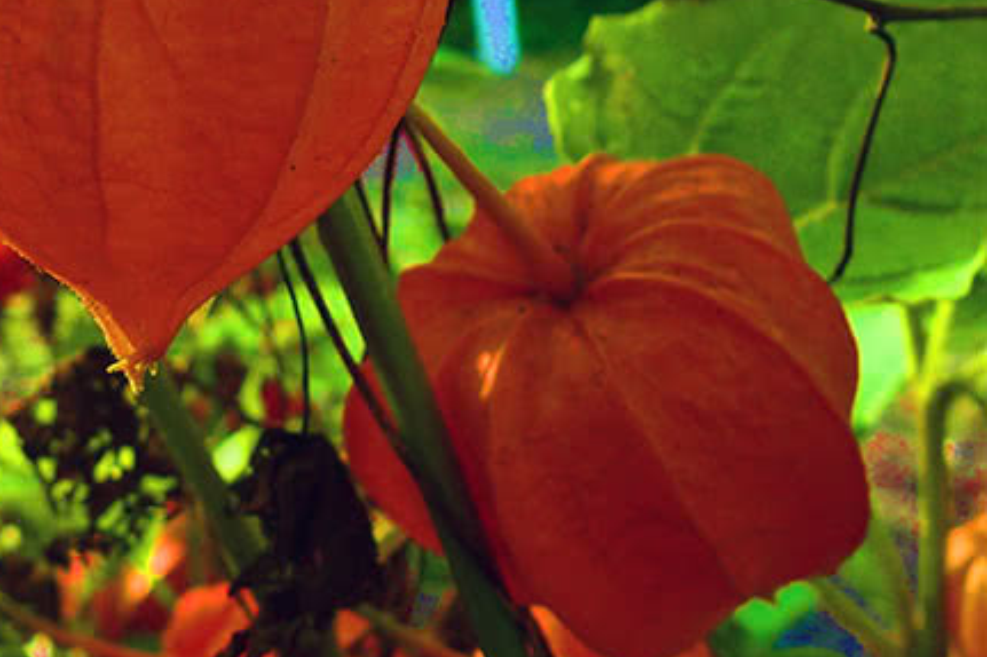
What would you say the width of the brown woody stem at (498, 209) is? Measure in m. 0.002
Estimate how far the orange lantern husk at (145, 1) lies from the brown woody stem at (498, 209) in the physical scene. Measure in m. 0.064
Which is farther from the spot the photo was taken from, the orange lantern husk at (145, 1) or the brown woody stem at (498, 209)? brown woody stem
